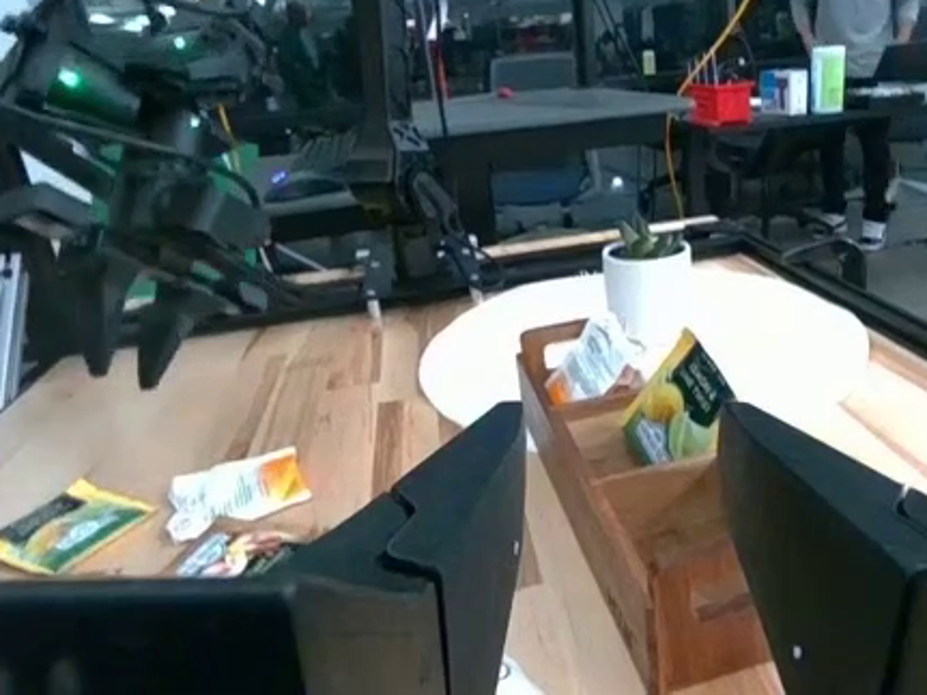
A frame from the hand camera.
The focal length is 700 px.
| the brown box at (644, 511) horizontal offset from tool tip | 2.7 centimetres to the right |
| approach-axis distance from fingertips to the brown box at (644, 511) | 19.1 centimetres |
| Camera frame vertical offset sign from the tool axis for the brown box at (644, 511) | down |
